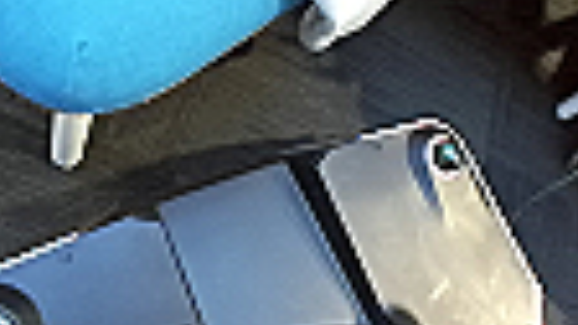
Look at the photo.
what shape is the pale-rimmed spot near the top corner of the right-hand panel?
it's round, like a small ring.
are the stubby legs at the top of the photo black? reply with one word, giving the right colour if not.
white
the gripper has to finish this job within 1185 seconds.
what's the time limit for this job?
1185 seconds
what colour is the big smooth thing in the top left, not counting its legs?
bright blue
Now determine: the spot at 482,2 or the spot located at 85,7, which is farther from the camera? Use a full sentence.
As for the spot at 482,2 and the spot located at 85,7, the farther away is the spot at 482,2.
Which object has the greater depth, the spot at 513,177 or the spot at 2,54? Use a full sentence.
Between the spot at 513,177 and the spot at 2,54, the more distant from the lens is the spot at 513,177.
Which is farther away in this picture, the spot at 554,183 or the spot at 209,167? Use a full sentence.
Of the spot at 554,183 and the spot at 209,167, the camera is farther from the spot at 554,183.
How much farther than the spot at 214,141 is the spot at 554,265 from the camera? Use a full sentence.
The spot at 554,265 is more remote from the camera than the spot at 214,141 by 30.2 cm.
